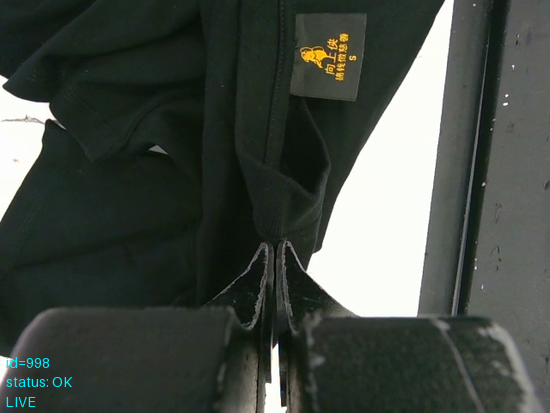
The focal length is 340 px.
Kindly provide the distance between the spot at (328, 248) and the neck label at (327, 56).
13.1 cm
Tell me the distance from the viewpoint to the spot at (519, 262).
24.1 cm
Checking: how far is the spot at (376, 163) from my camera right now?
24.5 cm
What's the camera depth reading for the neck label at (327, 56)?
19.3 cm
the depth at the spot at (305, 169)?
19.0 cm
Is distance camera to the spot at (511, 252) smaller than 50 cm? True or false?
true
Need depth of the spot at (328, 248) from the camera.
25.1 cm
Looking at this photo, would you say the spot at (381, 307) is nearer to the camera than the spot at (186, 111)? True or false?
false
